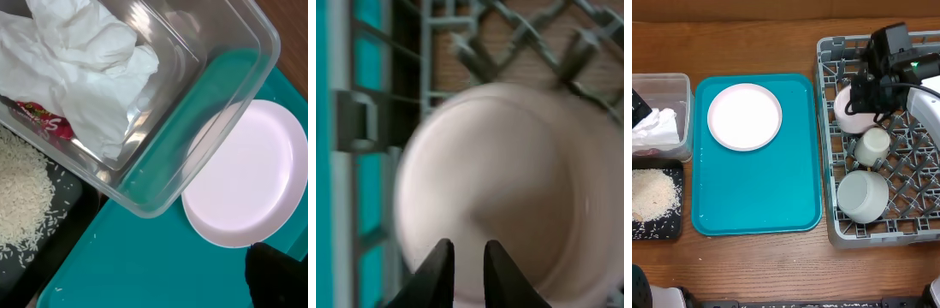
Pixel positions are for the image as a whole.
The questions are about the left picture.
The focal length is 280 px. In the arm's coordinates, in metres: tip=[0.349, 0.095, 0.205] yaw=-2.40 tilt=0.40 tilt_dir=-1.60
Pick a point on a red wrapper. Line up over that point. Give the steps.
Red wrapper: at (41, 115)
Where the gripper would land: (68, 172)
Gap right in the image ≈ -0.017 m
Gap up in the image ≈ 0.041 m
Image right, in the arm's axes = (cos(yaw), sin(yaw)) = (cos(-2.40), sin(-2.40)) = (-0.737, -0.675)
Image up, in the arm's axes = (-sin(yaw), cos(yaw)) = (0.675, -0.737)
Move = gap right × image right + gap up × image up = -0.017 × (-0.737, -0.675) + 0.041 × (0.675, -0.737) = (0.040, -0.019) m
New position = tip + move = (0.349, 0.095) + (0.040, -0.019) = (0.389, 0.076) m
Length of the move = √(0.040² + (-0.019)²) = 0.044 m
Lined up before the move (within 0.02 m)? 0.044 ≥ 0.02, so no
